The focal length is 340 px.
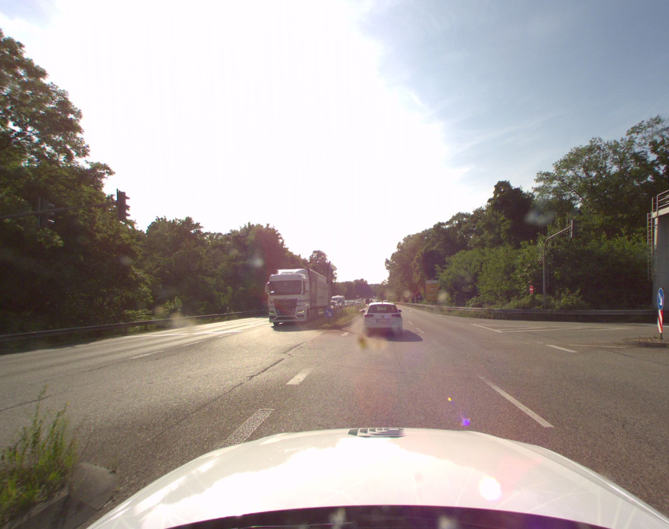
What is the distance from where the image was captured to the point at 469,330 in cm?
1600

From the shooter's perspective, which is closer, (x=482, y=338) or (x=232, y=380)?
(x=232, y=380)

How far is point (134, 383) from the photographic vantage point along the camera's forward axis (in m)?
6.93

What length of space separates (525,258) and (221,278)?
42.7 meters

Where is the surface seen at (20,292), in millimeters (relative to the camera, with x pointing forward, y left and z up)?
(21891, 18038, -1782)

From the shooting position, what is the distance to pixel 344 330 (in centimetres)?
1667

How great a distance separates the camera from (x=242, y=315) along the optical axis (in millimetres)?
42835

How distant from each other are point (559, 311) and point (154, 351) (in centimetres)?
2405

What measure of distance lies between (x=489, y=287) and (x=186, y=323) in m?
28.2

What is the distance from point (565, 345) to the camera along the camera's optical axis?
33.1ft

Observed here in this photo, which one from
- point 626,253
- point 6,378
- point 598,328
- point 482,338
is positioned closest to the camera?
point 6,378

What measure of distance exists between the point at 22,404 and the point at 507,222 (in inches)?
2064

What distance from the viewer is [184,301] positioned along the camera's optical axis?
37.1 metres

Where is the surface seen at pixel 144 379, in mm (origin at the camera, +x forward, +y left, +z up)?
(7333, 3896, -2383)

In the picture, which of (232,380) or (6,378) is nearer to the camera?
(232,380)

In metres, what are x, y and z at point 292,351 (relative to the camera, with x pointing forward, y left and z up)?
(10.39, 1.25, -2.63)

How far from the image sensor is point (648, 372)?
20.3ft

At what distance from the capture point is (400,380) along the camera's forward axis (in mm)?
6120

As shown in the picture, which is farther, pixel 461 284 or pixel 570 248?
pixel 461 284

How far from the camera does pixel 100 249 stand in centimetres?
2662

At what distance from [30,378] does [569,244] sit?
30691mm

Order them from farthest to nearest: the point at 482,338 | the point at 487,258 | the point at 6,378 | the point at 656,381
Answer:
the point at 487,258 → the point at 482,338 → the point at 6,378 → the point at 656,381

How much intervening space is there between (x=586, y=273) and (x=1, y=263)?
37449 millimetres
